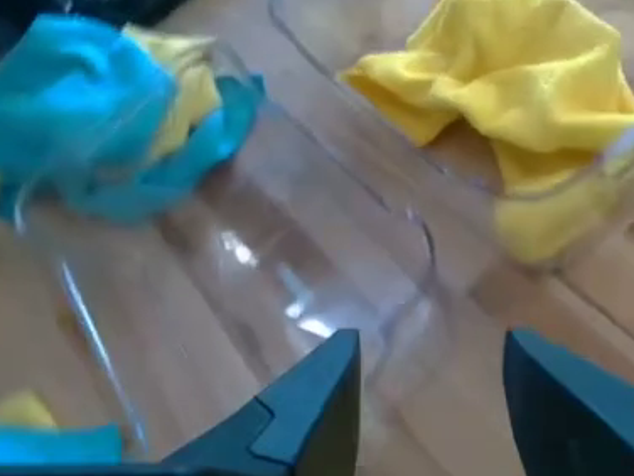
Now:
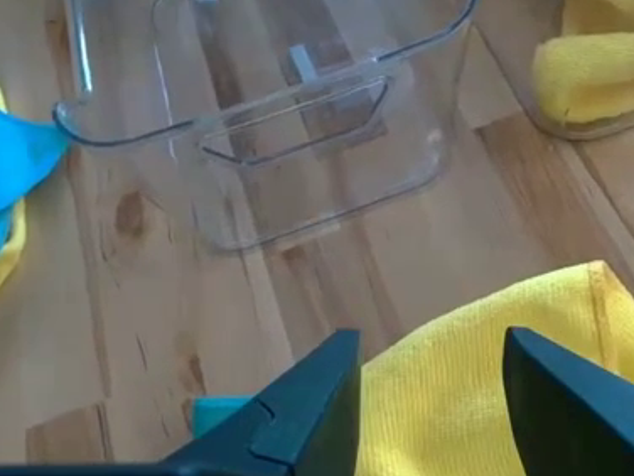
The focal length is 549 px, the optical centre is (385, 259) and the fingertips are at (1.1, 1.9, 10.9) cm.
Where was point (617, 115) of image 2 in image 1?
[582, 234]
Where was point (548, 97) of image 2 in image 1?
[520, 249]
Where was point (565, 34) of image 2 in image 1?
[514, 195]
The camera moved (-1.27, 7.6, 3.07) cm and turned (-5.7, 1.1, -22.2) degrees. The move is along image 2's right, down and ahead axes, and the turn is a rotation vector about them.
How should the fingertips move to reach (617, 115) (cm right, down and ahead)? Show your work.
Same point in image 1: (582, 234)
Lens distortion: small
Corrected for the turn = (582, 234) rotated by (5.7, -1.1, 22.2) degrees = (576, 255)
Parallax in y = 255 − 115 = 140 px
Pixels from centre = 255 − 259 = -4 px
Depth = (focal length × move down − pixels from centre × move ahead) / parallax = (549 × 7.6 − (-4) × 3.07) / 140 = (4172.4 − (-12.28)) / 140 = 4184.68 / 140 = 29.9 cm
Right of the camera = (x − centre x) × depth / focal length = (617 − 385) × 29.9 / 549 = 12.6 cm
Down from the camera = (y − centre y) × depth / focal length = (115 − 259) × 29.9 / 549 = -7.8 cm
From the fingertips = (right, down, depth) − fingertips = (12.6, -7.8, 29.9) − (1.1, 1.9, 10.9) = (11.5, -9.7, 19.0) cm
Between the fingers? no
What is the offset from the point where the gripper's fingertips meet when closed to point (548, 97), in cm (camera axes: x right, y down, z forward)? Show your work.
Same point in image 1: (520, 249)
Lens distortion: small
Corrected for the turn = (520, 249) rotated by (5.7, -1.1, 22.2) degrees = (514, 245)
Parallax in y = 245 − 97 = 148 px
Pixels from centre = 245 − 259 = -14 px
Depth = (focal length × move down − pixels from centre × move ahead) / parallax = (549 × 7.6 − (-14) × 3.07) / 148 = (4172.4 − (-42.98)) / 148 = 4215.38 / 148 = 28.5 cm
Right of the camera = (x − centre x) × depth / focal length = (548 − 385) × 28.5 / 549 = 8.5 cm
Down from the camera = (y − centre y) × depth / focal length = (97 − 259) × 28.5 / 549 = -8.4 cm
From the fingertips = (right, down, depth) − fingertips = (8.5, -8.4, 28.5) − (1.1, 1.9, 10.9) = (7.4, -10.3, 17.6) cm
Between the fingers? no
